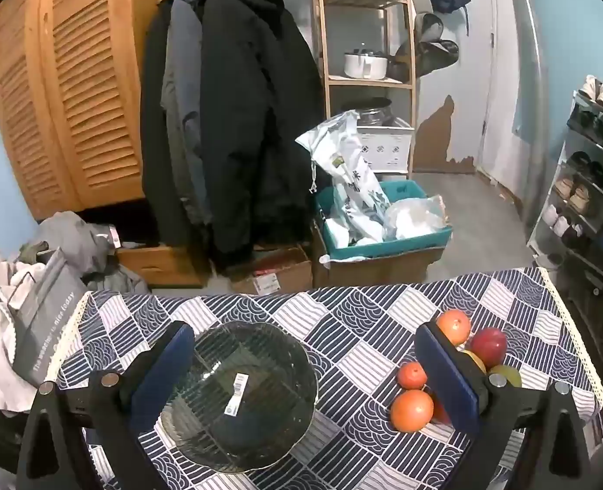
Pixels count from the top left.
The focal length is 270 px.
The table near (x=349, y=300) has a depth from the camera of 47 cm.
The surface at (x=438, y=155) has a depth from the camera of 163 cm.
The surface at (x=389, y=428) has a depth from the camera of 30 cm.
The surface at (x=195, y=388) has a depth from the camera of 37 cm.
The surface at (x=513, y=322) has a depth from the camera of 40 cm.
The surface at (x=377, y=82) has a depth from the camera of 70 cm.
